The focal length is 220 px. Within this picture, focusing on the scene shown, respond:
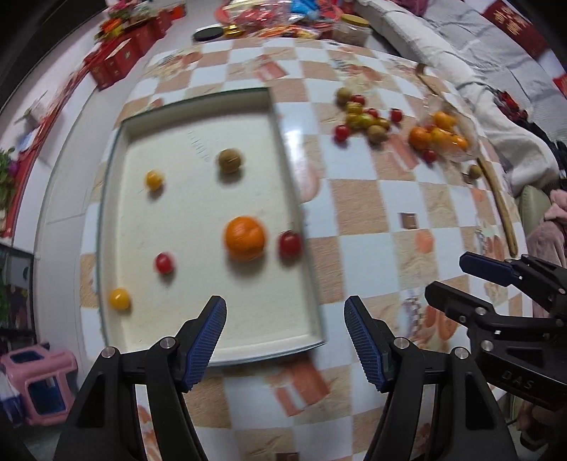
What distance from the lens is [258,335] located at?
0.631 feet

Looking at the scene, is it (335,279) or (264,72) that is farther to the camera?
(264,72)

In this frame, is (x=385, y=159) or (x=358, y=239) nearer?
(x=358, y=239)

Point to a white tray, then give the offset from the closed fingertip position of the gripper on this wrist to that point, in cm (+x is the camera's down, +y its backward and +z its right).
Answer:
(248, 319), offset (3.8, -6.5, -3.5)

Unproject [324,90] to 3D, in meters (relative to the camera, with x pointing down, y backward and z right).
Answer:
(-0.239, -0.281, 0.061)

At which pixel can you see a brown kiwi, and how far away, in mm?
(229, 160), 205 mm

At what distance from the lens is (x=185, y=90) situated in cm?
26.7

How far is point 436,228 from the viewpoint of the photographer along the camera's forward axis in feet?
0.773

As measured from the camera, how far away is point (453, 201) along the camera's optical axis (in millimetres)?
249

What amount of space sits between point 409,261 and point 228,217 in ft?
0.675

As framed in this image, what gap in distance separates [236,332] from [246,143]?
0.209m

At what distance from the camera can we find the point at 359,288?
212mm

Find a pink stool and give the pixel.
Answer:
[38, 382]

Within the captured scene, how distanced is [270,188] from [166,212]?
118mm

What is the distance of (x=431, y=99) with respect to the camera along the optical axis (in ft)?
0.816

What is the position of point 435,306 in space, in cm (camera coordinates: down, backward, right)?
(4.5, -12.4, 10.6)

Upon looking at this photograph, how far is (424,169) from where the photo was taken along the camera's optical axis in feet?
0.846

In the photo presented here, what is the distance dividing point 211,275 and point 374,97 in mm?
361

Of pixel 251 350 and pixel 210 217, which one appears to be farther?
pixel 210 217

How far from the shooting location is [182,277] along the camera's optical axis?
0.197 meters
